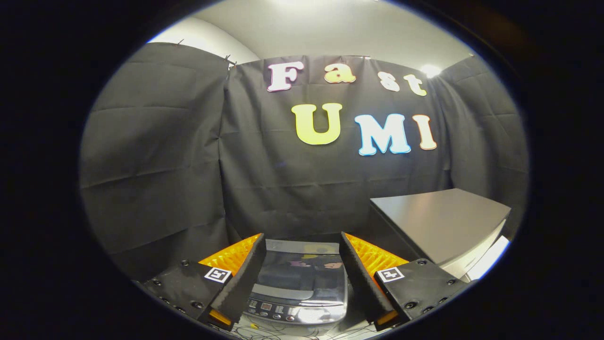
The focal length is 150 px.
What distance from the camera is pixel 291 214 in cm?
94.0

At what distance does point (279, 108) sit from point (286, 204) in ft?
2.327

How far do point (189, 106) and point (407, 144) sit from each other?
1.384 meters

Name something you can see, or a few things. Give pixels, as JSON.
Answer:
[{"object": "washing machine lid", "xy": [302, 271]}, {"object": "control panel", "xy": [278, 310]}, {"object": "grey tabletop", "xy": [439, 222]}]

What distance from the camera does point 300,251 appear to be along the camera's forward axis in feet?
1.494

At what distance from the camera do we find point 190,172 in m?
0.641

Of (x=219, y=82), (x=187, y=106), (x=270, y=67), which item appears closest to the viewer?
(x=187, y=106)

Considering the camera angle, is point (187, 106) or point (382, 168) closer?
point (187, 106)

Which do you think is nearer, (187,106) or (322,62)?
(187,106)

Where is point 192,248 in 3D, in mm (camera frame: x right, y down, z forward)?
(-598, 430, 551)

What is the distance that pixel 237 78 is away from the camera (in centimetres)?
83.8

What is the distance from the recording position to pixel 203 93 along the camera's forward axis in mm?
672

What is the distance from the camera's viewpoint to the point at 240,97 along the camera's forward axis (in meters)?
0.847

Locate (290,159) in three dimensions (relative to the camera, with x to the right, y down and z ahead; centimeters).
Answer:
(-9.7, -11.6, 93.3)

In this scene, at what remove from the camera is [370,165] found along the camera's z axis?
3.002 feet

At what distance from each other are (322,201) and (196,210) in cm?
74.8

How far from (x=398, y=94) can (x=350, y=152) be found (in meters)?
0.666

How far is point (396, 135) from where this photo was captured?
859mm
